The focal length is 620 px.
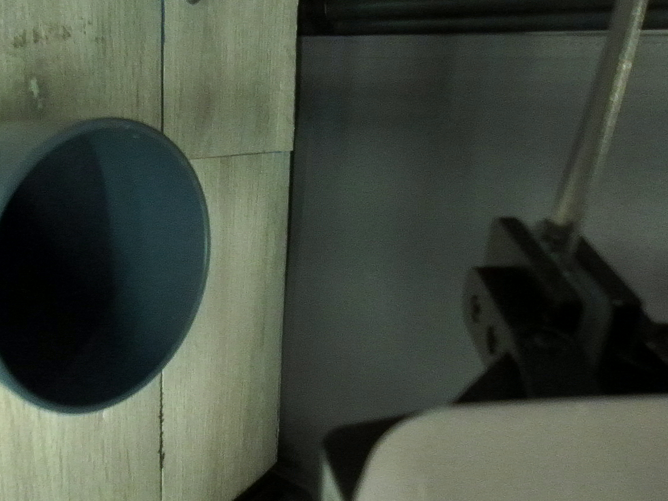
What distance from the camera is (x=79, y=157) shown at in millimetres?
218

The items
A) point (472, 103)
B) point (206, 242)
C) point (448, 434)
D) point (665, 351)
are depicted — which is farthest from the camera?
point (472, 103)

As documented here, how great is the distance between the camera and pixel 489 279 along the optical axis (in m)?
0.15

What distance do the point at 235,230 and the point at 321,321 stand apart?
16.2 cm

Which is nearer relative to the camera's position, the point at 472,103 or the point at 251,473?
the point at 472,103

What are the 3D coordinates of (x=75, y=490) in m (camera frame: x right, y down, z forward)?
(-0.163, 0.152, 0.378)

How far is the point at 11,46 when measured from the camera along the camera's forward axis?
0.960 ft

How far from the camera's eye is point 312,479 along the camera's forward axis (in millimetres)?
618

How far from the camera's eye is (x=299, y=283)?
1.992 ft

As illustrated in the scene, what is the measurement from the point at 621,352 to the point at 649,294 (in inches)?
15.69

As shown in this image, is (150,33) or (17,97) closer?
(17,97)

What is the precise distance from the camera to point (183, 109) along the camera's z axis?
1.333 ft

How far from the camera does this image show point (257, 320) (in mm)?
532

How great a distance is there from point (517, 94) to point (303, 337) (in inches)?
11.50

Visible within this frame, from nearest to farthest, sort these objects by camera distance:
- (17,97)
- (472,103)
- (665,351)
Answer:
(665,351) < (17,97) < (472,103)

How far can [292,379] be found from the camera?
2.028 feet

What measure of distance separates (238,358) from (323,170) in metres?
0.20

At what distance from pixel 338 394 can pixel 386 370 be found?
5.7 cm

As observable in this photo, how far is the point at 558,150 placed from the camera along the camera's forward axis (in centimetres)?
50.6

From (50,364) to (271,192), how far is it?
33.2 centimetres

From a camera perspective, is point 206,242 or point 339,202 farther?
point 339,202

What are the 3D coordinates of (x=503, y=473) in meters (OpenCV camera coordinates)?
(0.020, 0.027, 0.076)

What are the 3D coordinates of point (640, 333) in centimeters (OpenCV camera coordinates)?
(5.8, 1.6, 12.5)
